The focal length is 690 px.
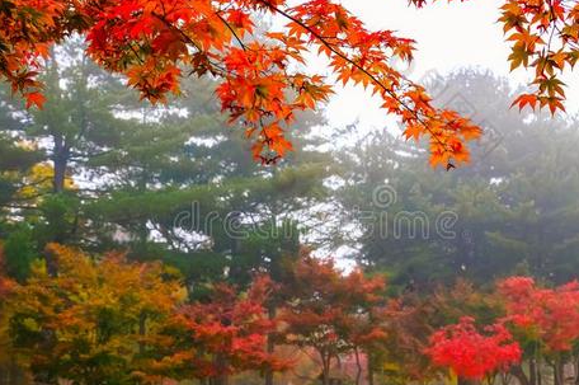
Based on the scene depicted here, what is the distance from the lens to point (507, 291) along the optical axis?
2329 cm

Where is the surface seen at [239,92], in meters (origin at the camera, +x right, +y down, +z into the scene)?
(-0.28, -0.56, 3.87)

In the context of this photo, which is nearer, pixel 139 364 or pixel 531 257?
pixel 139 364

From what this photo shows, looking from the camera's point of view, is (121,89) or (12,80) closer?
(12,80)

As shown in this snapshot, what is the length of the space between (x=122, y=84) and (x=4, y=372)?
17.6m

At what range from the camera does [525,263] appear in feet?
92.7

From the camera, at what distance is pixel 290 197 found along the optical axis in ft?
97.2

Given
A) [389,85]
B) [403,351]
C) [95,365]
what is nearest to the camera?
[389,85]

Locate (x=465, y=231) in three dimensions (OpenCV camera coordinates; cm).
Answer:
(825, 184, 3197)

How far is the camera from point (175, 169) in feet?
91.9

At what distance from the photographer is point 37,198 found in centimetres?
2948

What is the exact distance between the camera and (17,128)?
27231 mm

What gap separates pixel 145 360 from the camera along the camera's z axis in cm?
1936

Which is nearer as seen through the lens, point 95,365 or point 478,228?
point 95,365

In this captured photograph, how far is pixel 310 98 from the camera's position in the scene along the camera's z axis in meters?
4.29

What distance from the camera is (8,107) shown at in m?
26.9

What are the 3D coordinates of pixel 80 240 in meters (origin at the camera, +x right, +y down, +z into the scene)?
(-7.61, 1.77, 25.59)

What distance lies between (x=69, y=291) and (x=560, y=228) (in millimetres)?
21937

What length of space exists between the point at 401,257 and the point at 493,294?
5489 millimetres

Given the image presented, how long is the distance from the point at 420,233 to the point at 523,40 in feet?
92.4

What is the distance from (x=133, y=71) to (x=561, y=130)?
33.9 metres

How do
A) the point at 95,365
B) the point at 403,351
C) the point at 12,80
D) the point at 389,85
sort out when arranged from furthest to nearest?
the point at 403,351, the point at 95,365, the point at 12,80, the point at 389,85

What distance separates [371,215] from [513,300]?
9.39m
